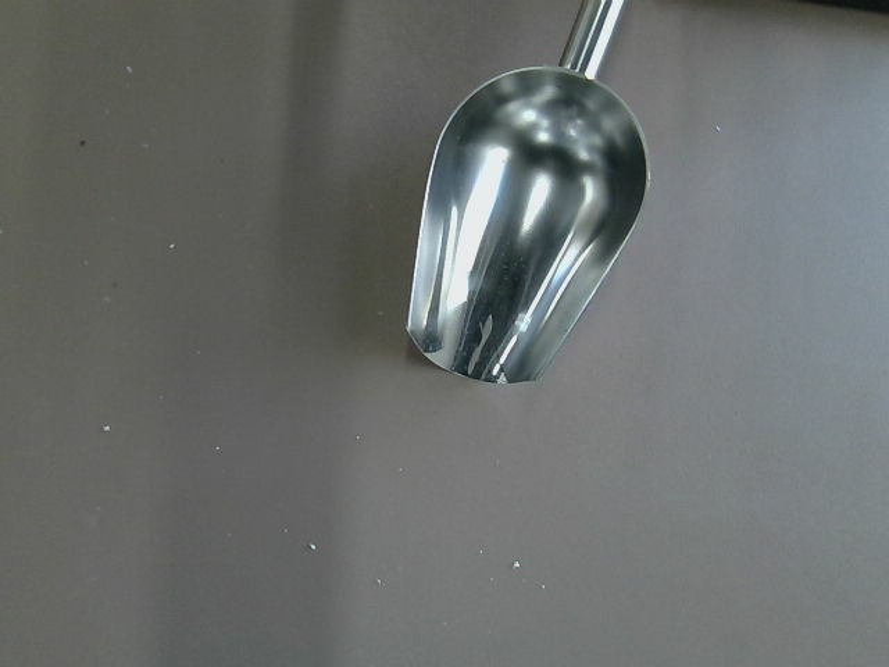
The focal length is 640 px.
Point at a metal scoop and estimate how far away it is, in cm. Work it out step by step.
Position in the image: (527, 266)
Edge pixels: (434, 157), (638, 215)
Size in the image = sqrt((638 - 434)^2 + (215 - 157)^2) = 212 px
Physical size: about 9.8 cm
Distance = focal length * physical size / size in the image = 640 * 9.8 / 212 = 29.6 cm
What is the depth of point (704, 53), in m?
0.337
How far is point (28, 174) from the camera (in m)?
0.320
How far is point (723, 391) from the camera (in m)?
0.334
